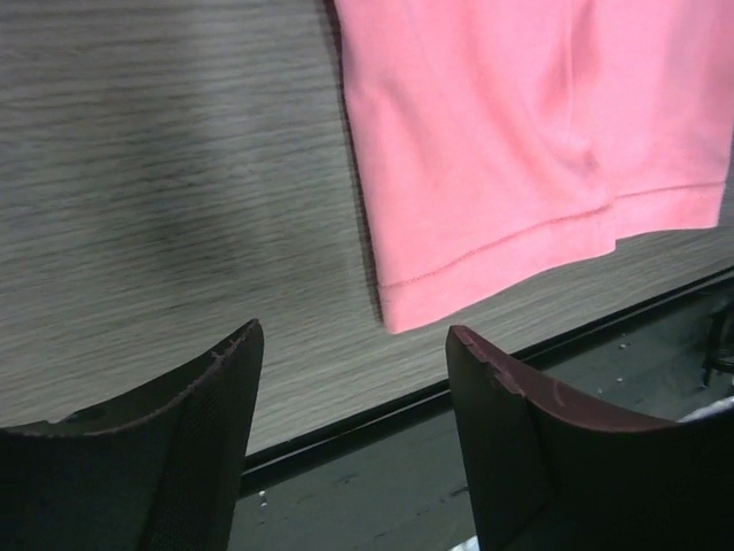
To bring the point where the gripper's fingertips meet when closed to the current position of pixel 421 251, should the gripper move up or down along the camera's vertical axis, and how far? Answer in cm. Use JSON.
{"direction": "up", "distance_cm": 2.8}

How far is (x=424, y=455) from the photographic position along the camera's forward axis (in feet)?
0.76

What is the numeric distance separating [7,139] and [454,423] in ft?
0.71

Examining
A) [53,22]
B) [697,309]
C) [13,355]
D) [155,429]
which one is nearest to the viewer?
[155,429]

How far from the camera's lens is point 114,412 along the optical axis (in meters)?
0.07

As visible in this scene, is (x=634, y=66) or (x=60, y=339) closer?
(x=60, y=339)

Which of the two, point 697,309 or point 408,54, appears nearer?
point 408,54

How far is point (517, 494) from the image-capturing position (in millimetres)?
84

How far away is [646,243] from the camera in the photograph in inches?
10.14

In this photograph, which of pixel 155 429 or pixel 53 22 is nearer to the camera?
pixel 155 429

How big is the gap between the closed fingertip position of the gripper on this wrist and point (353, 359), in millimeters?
49

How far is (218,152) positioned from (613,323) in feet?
0.80

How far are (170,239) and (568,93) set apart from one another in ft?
0.56

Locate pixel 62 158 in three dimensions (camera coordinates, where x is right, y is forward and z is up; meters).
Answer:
(-0.087, 0.126, 0.034)

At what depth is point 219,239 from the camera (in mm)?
153

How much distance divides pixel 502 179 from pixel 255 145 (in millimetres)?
102

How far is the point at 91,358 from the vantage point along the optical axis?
0.486 feet

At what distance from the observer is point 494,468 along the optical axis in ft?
0.32

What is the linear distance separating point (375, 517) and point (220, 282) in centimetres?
15.3

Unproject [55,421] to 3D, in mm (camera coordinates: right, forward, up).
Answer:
(-105, 150, -48)

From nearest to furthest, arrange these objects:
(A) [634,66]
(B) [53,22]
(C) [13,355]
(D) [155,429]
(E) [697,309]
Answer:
(D) [155,429], (B) [53,22], (C) [13,355], (A) [634,66], (E) [697,309]

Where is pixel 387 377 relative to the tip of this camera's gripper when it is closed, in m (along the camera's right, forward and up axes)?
(0.012, 0.057, -0.027)

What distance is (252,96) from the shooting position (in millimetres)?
142

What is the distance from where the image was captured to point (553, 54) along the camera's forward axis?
184 mm

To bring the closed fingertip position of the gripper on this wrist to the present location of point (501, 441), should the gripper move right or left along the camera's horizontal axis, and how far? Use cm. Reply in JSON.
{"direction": "right", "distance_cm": 3.1}

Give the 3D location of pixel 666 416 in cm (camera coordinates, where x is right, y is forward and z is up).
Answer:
(22.6, 33.7, -10.4)

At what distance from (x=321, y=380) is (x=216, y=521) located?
3.68 inches
